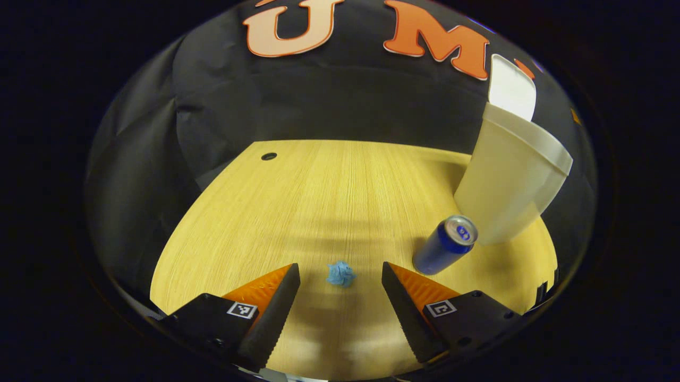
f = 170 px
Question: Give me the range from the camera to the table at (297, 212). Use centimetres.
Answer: Roughly 30.2 cm.

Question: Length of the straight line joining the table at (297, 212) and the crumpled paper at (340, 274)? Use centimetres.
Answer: Roughly 15.0 cm.

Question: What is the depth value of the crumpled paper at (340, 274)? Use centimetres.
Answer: Roughly 21.0 cm.

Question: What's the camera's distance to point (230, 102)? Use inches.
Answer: Roughly 16.5 in.

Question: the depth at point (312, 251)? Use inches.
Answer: Roughly 9.4 in.

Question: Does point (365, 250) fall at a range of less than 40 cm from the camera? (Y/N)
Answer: Y.

